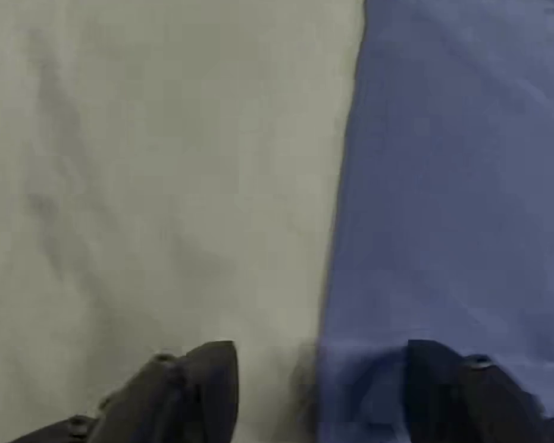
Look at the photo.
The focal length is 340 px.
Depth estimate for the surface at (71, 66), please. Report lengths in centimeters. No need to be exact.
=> 19
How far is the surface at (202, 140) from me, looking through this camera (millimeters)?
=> 169
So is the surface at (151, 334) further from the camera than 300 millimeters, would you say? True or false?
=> False
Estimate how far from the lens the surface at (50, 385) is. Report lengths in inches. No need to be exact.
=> 6
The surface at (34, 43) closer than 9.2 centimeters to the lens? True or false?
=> False
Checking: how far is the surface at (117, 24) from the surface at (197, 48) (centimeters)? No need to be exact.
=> 8
